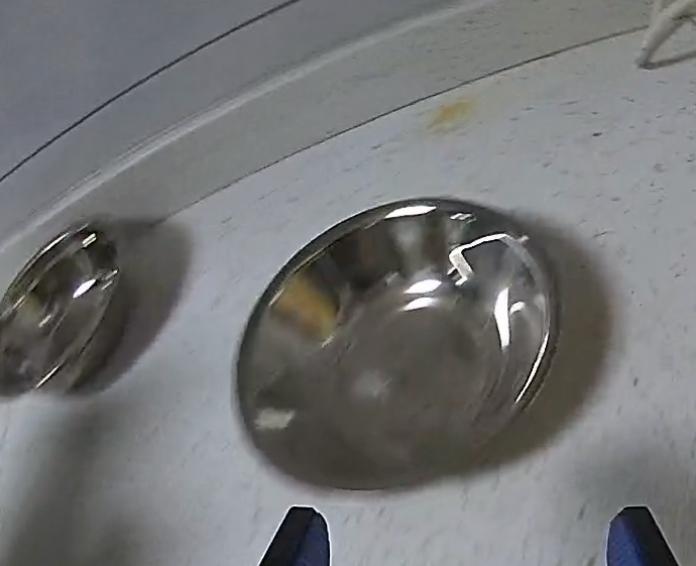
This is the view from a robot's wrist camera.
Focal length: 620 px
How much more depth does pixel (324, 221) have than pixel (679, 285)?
~11 centimeters
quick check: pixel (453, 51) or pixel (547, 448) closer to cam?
pixel (547, 448)
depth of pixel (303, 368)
~27 centimeters
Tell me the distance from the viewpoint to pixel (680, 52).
~33 centimeters
